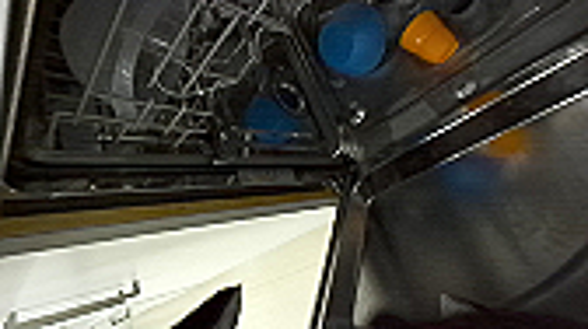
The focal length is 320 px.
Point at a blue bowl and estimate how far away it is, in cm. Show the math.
Position in the image: (351, 36)
Edge pixels: (320, 40), (383, 40)
Size in the image = 383 - 320 = 63 px
Real size ~ 12.8 cm
Depth = focal length * real size / size in the image = 320 * 12.8 / 63 = 65.0 cm
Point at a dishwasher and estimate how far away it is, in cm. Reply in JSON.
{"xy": [141, 85], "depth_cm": 35.3}
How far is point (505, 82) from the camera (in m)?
0.461
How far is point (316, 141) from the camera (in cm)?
67.7
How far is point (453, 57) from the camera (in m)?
0.547
